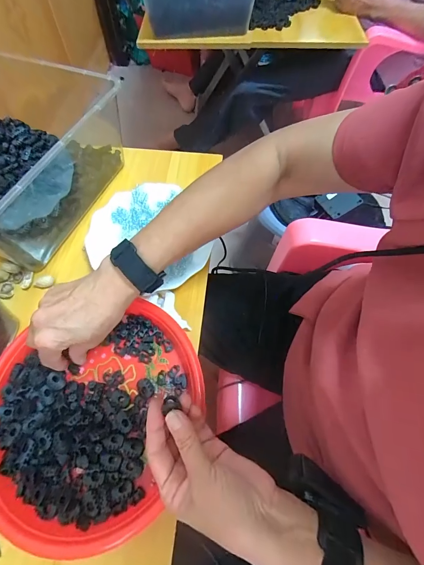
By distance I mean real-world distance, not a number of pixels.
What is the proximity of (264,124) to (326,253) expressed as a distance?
0.817m

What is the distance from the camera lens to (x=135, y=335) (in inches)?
15.29

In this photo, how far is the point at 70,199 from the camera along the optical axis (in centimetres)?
44.5

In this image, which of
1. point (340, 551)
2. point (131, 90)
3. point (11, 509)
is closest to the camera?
point (340, 551)

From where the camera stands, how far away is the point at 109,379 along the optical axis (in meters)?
0.367

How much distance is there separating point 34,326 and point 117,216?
0.714ft

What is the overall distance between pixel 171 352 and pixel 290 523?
0.193 metres

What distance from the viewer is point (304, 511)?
0.888 ft

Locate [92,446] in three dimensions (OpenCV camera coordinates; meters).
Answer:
(-0.125, 0.165, 0.328)

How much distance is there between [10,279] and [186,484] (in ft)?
1.150

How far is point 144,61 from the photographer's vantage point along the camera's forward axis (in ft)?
4.885

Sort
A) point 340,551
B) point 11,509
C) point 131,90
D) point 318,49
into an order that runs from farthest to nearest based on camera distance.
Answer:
point 131,90 > point 318,49 > point 11,509 > point 340,551

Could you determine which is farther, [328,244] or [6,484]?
[328,244]

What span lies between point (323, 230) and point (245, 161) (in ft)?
0.795

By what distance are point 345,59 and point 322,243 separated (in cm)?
73.8

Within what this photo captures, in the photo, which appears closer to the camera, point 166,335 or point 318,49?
point 166,335

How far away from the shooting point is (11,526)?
29.8cm

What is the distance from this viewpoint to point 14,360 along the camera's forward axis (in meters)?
0.362

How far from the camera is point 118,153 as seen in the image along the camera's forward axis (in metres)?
0.511

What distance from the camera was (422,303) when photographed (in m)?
0.237

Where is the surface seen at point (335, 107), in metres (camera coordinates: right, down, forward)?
(0.428, -0.616, 0.983)

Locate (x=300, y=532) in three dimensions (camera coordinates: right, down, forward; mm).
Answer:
(66, 185, 256)
